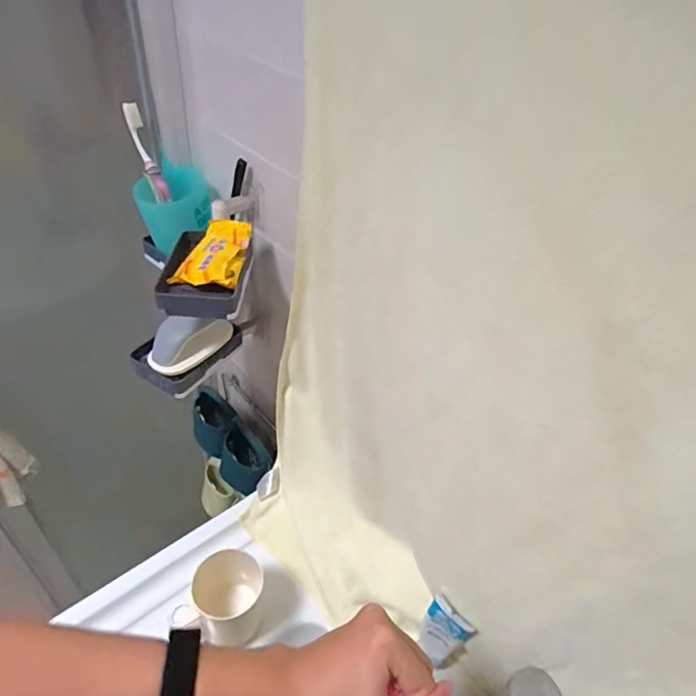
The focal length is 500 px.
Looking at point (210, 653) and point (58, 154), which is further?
point (58, 154)

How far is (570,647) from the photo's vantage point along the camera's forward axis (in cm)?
40.3

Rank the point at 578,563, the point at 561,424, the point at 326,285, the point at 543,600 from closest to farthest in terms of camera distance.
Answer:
the point at 561,424, the point at 578,563, the point at 543,600, the point at 326,285

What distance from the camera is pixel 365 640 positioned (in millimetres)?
327

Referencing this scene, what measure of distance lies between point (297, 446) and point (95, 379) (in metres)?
0.68

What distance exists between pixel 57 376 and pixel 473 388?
1036mm

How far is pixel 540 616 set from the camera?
40.7 cm

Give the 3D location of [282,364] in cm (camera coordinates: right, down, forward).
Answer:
(-8.2, 2.0, 63.5)

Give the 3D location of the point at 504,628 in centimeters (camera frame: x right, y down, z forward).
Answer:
(14.3, 25.6, 45.8)

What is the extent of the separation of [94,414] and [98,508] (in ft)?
0.92

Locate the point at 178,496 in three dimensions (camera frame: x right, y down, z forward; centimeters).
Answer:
(-45.9, 40.4, 136.0)

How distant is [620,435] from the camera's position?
28.0 centimetres

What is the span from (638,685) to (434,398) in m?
0.25

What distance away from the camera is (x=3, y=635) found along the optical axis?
0.29 meters

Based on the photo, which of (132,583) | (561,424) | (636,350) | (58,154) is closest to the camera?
(636,350)

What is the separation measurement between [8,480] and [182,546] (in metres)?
0.31

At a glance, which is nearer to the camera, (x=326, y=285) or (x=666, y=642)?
(x=666, y=642)

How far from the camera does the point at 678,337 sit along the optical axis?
0.24 metres

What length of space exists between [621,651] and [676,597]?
0.09 meters

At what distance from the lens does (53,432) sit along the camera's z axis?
113.3cm

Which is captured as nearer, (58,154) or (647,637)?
(647,637)

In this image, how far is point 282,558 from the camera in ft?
2.35

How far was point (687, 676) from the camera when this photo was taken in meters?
0.32
